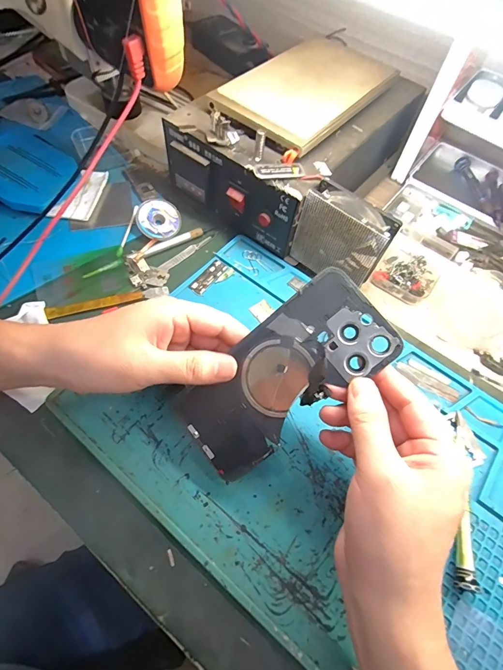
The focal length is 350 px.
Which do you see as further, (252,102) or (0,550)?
(0,550)

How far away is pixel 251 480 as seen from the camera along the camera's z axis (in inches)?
10.50

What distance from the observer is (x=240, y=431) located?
249mm

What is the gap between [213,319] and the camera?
24.7cm

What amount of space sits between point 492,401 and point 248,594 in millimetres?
253

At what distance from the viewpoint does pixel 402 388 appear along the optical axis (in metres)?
0.220

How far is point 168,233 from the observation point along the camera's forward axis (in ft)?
1.236

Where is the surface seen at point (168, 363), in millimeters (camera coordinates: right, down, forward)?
(-53, 18, 222)

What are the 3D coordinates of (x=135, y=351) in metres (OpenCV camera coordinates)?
(-0.073, 0.010, 0.218)

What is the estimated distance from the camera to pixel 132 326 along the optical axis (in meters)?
0.227

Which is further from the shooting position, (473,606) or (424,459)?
(473,606)

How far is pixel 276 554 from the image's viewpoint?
24.4 cm

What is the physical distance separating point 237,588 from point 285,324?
17.9cm

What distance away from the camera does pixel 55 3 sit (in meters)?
0.309

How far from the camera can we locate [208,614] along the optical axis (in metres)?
0.227

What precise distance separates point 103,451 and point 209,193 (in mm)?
266

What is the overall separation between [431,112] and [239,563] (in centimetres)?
46.2

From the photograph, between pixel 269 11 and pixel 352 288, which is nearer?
pixel 352 288

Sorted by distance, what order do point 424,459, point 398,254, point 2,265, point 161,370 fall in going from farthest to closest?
point 398,254
point 2,265
point 161,370
point 424,459

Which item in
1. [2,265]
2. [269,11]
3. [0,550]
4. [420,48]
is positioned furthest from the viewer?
[0,550]

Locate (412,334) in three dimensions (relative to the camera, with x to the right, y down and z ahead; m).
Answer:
(0.159, -0.001, 0.345)

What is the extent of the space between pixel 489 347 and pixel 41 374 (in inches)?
15.16

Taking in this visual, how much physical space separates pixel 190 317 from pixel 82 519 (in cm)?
16.3
